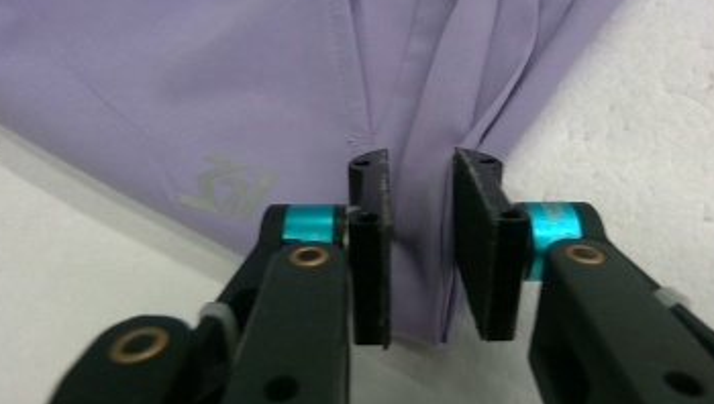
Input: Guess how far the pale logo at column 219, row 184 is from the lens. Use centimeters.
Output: about 11.2 centimeters
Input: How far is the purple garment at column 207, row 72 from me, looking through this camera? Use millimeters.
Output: about 130 millimeters
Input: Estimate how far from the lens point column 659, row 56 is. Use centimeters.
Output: about 12.3 centimeters
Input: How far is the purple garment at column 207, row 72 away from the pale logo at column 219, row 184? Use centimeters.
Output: about 3.9 centimeters
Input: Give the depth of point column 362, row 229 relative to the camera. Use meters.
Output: about 0.073 meters
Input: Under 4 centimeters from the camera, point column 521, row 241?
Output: no
